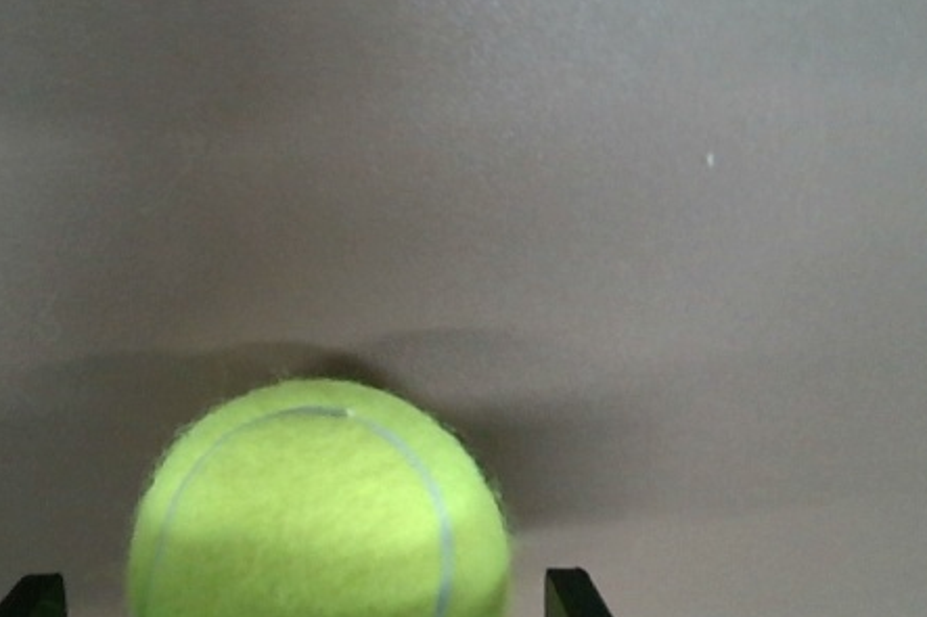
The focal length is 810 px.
State the lateral offset of the ball at 321,551 with respect to the gripper tips. Give it in cm. right by 0.4
Up or down from the gripper's aim in the wrist cam: how far to the ball at 321,551, in cm? up by 2.5
